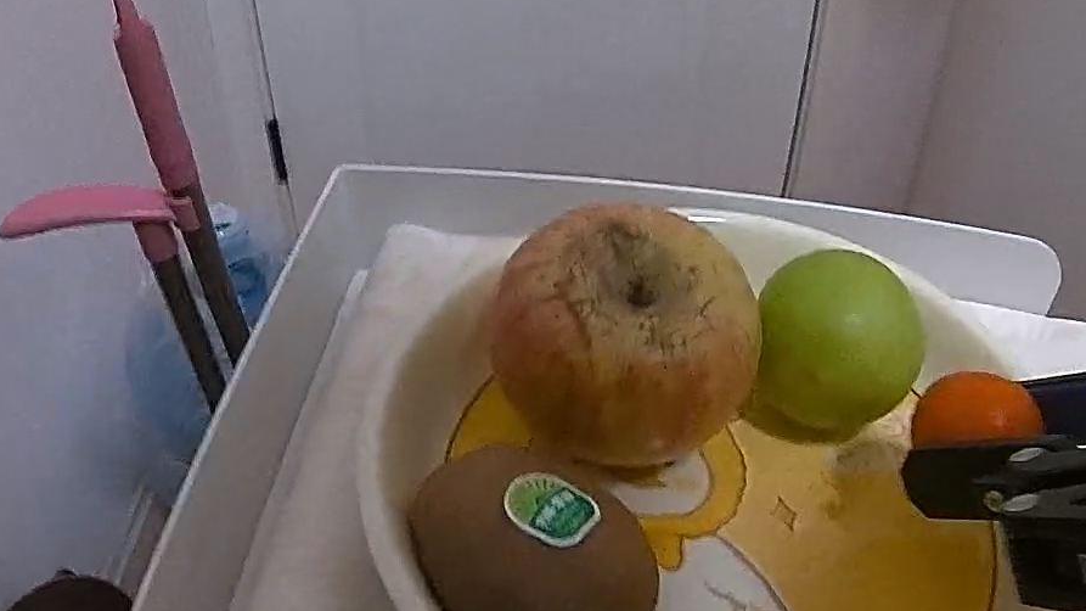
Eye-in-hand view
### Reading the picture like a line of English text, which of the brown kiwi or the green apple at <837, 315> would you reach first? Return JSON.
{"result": "the brown kiwi"}

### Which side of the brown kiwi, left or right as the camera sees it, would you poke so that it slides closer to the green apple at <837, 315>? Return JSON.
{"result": "left"}

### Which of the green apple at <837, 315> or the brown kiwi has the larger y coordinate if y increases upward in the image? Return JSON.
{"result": "the green apple"}

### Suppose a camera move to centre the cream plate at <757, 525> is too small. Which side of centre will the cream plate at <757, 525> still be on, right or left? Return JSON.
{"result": "right"}

